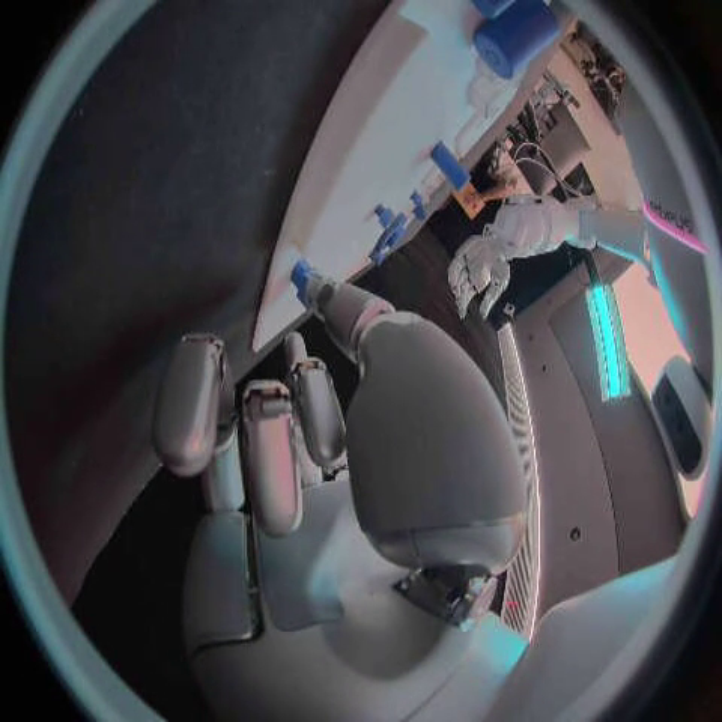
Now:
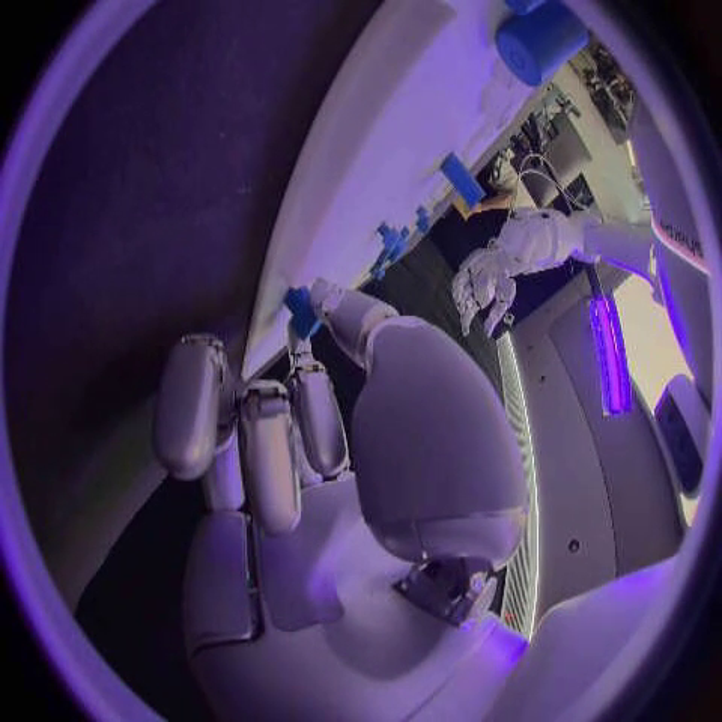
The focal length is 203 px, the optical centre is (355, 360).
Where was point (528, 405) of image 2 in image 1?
[529, 395]
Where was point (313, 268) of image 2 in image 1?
[320, 239]
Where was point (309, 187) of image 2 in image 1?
[317, 171]
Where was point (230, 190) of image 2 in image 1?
[258, 170]
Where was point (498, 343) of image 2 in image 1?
[499, 334]
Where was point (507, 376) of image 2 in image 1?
[508, 368]
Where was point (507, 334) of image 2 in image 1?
[508, 325]
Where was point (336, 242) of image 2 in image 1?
[338, 218]
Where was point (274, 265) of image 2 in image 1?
[287, 236]
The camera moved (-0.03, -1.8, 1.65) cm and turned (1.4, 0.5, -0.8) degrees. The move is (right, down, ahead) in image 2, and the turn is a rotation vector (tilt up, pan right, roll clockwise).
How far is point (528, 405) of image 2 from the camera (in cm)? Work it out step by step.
Match in image 1: (529, 395)
Lens distortion: too large to triangulate
Depth ≈ 163.6 cm
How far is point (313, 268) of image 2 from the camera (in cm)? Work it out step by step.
Match in image 1: (320, 239)
Lens distortion: too large to triangulate
Depth ≈ 9.7 cm
